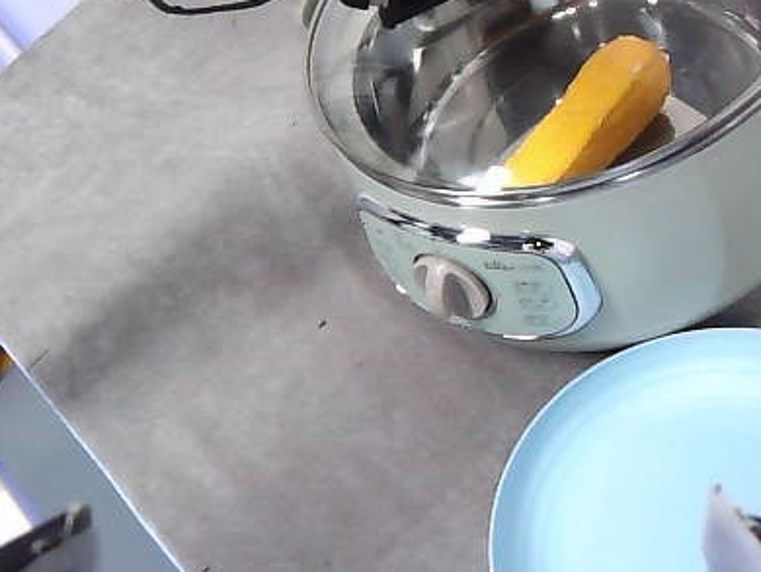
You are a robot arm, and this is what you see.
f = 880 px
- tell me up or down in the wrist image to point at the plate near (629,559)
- Down.
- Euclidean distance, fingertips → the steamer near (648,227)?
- Approximately 25.3 centimetres.
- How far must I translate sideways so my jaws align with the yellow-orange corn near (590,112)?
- Right by 8.7 centimetres.
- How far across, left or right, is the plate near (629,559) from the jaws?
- Right by 9.9 centimetres.
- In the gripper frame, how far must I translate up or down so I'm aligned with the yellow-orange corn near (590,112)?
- Up by 3.1 centimetres.
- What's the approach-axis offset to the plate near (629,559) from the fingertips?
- Approximately 22.0 centimetres.
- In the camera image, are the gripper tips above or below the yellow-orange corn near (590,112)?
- Below.
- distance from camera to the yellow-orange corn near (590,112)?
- Approximately 41.9 centimetres.
